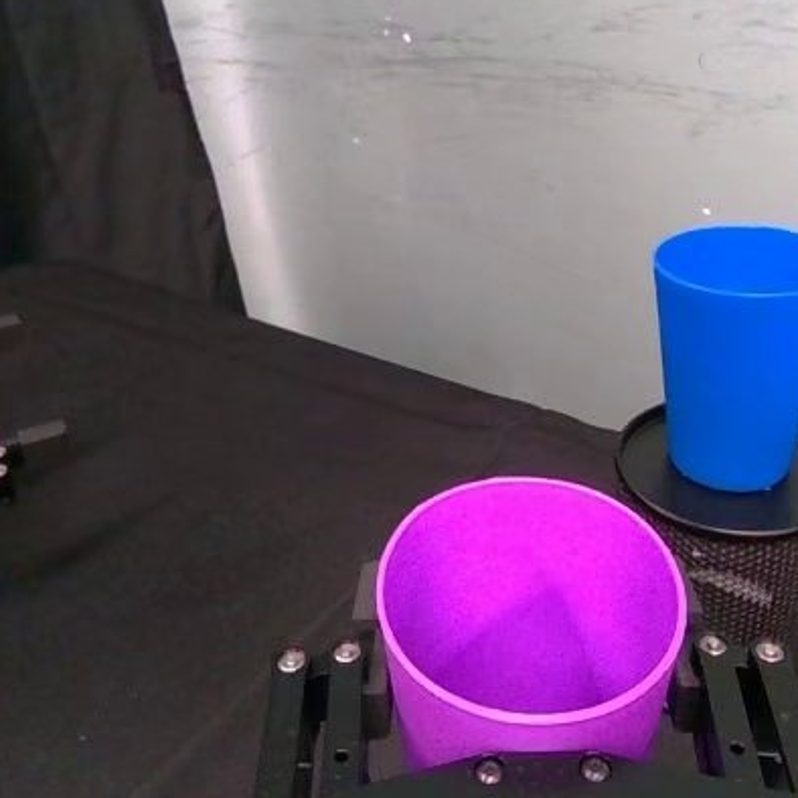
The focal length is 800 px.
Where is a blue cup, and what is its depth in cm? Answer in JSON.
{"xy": [746, 296], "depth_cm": 24.0}
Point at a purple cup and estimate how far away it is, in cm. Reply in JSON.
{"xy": [531, 600], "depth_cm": 16.0}
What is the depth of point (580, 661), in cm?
16.1
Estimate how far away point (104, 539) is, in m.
0.424
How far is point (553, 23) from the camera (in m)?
0.708
